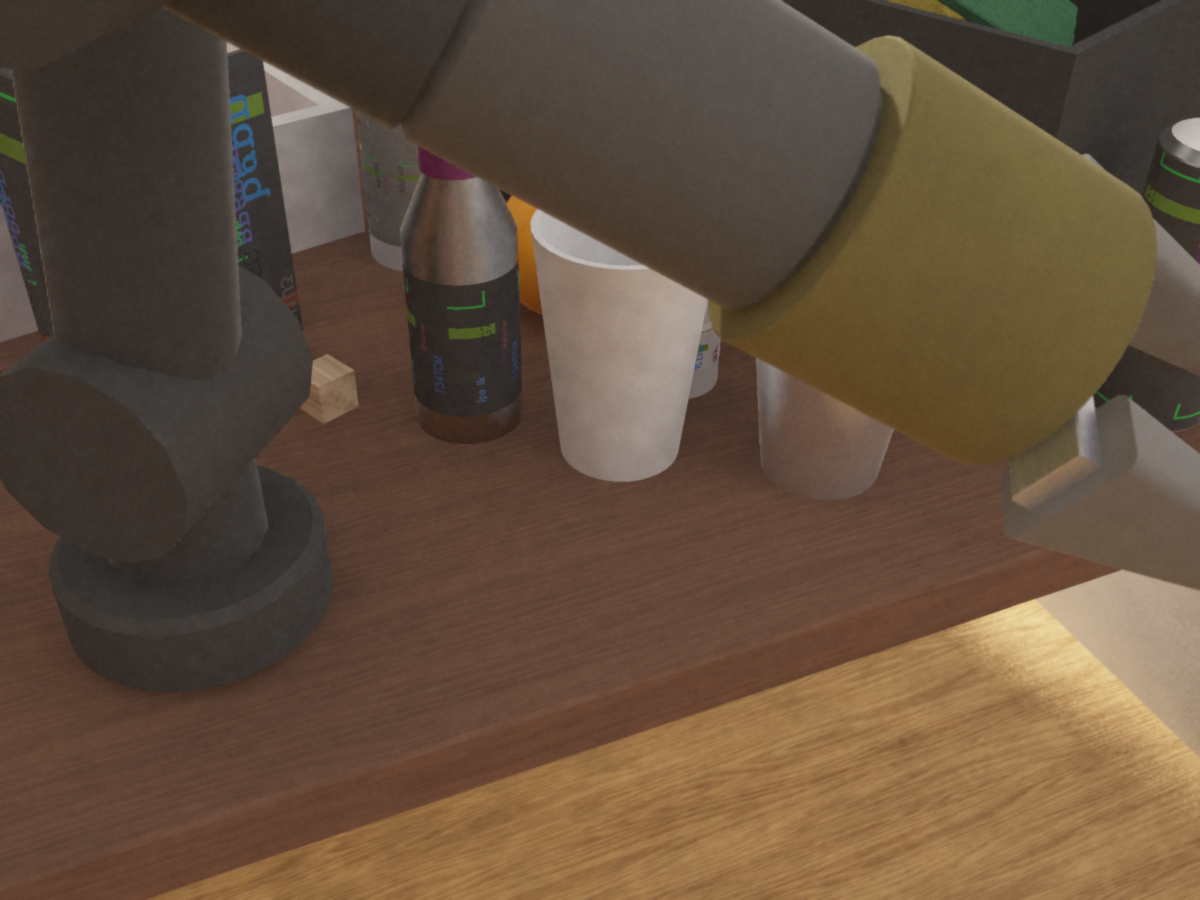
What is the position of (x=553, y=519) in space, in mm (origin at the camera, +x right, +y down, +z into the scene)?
(-19, 29, 518)

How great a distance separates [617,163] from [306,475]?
349mm

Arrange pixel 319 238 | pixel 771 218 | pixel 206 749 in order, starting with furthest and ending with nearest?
pixel 319 238, pixel 206 749, pixel 771 218

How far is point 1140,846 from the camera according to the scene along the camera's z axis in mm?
1163

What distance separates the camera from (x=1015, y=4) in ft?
2.048

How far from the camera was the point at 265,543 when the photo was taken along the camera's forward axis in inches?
17.73

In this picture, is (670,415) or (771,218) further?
(670,415)

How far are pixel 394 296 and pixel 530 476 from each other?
6.93 inches

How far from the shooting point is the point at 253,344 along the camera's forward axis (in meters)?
0.413

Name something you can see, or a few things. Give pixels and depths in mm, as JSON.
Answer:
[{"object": "cup", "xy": [614, 353], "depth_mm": 493}]

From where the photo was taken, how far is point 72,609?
42.6 cm

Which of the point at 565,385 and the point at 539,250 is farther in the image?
the point at 565,385

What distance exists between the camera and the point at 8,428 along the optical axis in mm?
389

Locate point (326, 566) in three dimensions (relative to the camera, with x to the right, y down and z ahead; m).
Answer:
(-0.102, 0.043, 0.464)

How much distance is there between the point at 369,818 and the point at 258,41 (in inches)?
11.39

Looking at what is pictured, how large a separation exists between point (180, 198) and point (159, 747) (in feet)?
0.612

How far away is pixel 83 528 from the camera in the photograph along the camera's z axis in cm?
40.6

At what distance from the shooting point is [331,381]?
56.4 centimetres
